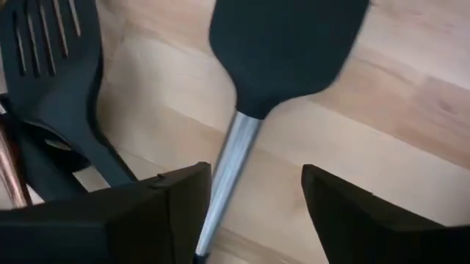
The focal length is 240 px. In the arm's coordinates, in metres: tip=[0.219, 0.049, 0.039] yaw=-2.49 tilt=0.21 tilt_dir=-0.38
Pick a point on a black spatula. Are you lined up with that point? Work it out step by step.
Black spatula: at (283, 44)
Going straight down, the gripper lands at: (259, 148)
Offset right in the picture ≈ 0.012 m
Offset up in the picture ≈ 0.062 m
Picture right, in the arm's axes = (cos(yaw), sin(yaw)) = (cos(-2.49), sin(-2.49)) = (-0.795, -0.606)
Picture up, in the arm's axes = (-sin(yaw), cos(yaw)) = (0.606, -0.795)
Move = offset right * picture right + offset up * picture up = 0.012 * (-0.795, -0.606) + 0.062 * (0.606, -0.795) = (0.028, -0.057) m
Target = tip + move = (0.219, 0.049) + (0.028, -0.057) = (0.247, -0.008) m
Distance to move = sqrt(0.028^2 + (-0.057)^2) = 0.064 m
Lined up (within 0.02 m)? 0.064 >= 0.02, so no
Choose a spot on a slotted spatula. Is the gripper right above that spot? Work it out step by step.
Slotted spatula: at (40, 55)
Going straight down, the gripper lands at: (259, 148)
Offset right in the picture ≈ -0.119 m
Offset up in the picture ≈ 0.057 m
Picture right, in the arm's axes = (cos(yaw), sin(yaw)) = (cos(-2.49), sin(-2.49)) = (-0.795, -0.606)
Picture up, in the arm's axes = (-sin(yaw), cos(yaw)) = (0.606, -0.795)
Move = offset right * picture right + offset up * picture up = -0.119 * (-0.795, -0.606) + 0.057 * (0.606, -0.795) = (0.129, 0.027) m
Target = tip + move = (0.219, 0.049) + (0.129, 0.027) = (0.348, 0.076) m
Distance to move = sqrt(0.129^2 + 0.027^2) = 0.132 m
Lined up (within 0.02 m)? 0.132 >= 0.02, so no
